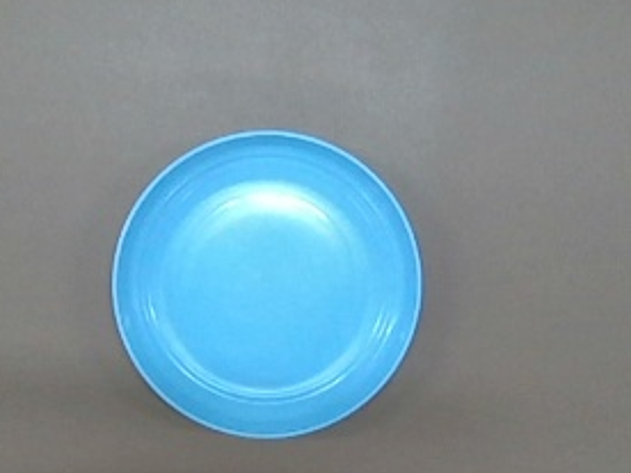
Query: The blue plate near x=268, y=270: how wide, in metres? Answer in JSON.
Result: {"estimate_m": 0.20}
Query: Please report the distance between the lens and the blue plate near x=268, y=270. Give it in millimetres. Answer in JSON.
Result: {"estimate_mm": 579}
